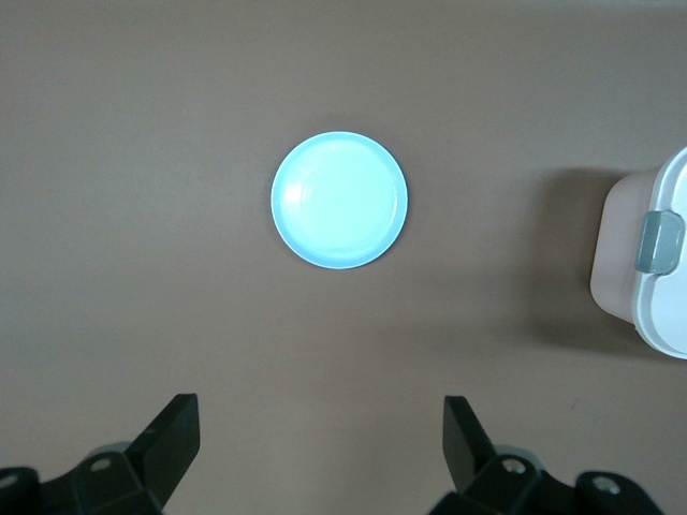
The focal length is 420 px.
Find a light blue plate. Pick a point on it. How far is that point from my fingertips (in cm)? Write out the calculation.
Where the fingertips would meet: at (320, 419), depth ≈ 16.4 cm
Light blue plate: at (339, 192), depth ≈ 57.9 cm
Ahead = object depth - fingertip depth = 57.9 - 16.4 = 41.5 cm
Right of the fingertips ≈ 0.0 cm
Down from the fingertips ≈ -15.9 cm
Straight-line distance = √(ahead² + right² + down²) = √(41.5² + 0.0² + (-15.9)²) = 44.4 cm
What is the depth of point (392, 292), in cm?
59.6
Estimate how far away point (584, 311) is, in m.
0.594
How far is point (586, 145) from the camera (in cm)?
57.3
